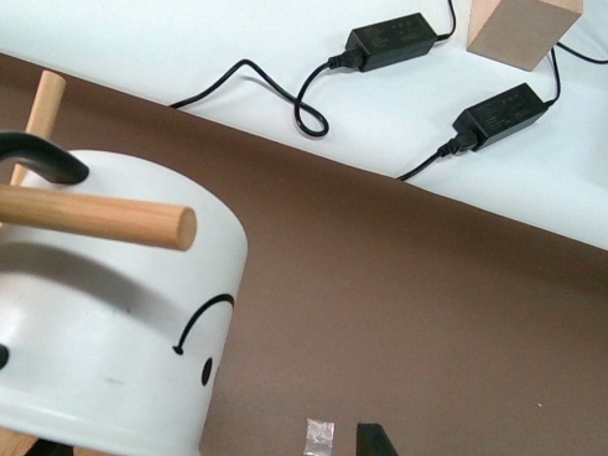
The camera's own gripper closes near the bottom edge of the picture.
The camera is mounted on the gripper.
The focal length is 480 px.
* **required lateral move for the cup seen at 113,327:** left
